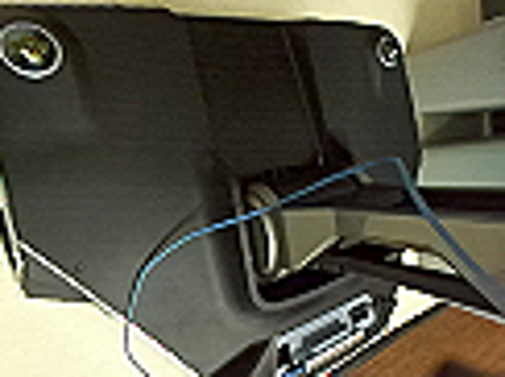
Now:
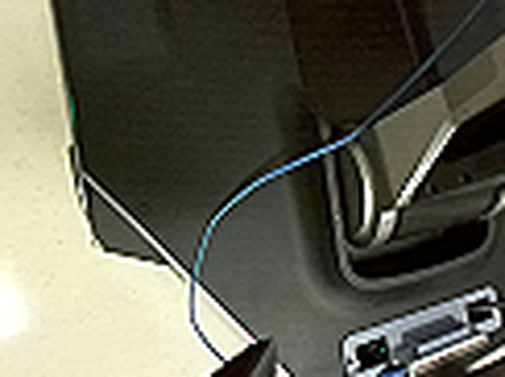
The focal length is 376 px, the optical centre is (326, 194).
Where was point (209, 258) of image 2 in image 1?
[142, 302]
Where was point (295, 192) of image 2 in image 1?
[213, 239]
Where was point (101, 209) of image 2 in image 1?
[38, 271]
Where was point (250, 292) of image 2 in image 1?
[177, 324]
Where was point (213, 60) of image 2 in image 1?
[135, 131]
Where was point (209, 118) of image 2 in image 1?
[134, 183]
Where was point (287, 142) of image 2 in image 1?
[203, 198]
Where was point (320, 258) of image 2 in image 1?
[234, 291]
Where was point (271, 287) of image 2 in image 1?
[194, 319]
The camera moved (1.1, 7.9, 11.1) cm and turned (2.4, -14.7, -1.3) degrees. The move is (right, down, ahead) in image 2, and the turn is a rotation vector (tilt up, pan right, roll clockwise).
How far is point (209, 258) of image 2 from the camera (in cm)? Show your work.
Match in image 1: (142, 302)
Lens distortion: small
Corrected for the turn = (142, 302) rotated by (-2.4, 14.7, 1.3) degrees = (247, 306)
Parallax in y = 306 − 258 = 48 px
Pixels from centre = 306 − 194 = 112 px
Depth = (focal length × move down − pixels from centre × move ahead) ÷ parallax = (376 × 7.9 − 112 × 11.1) ÷ 48 = (2970.4 − 1243.2) ÷ 48 = 1727.2 ÷ 48 = 36.0 cm
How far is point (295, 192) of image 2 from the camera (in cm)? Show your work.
Match in image 1: (213, 239)
Lens distortion: small
Corrected for the turn = (213, 239) rotated by (-2.4, 14.7, 1.3) degrees = (311, 251)
Parallax in y = 251 − 192 = 59 px
Pixels from centre = 251 − 194 = 57 px
Depth = (focal length × move down − pixels from centre × move ahead) ÷ parallax = (376 × 7.9 − 57 × 11.1) ÷ 59 = (2970.4 − 632.7) ÷ 59 = 2337.7 ÷ 59 = 39.6 cm
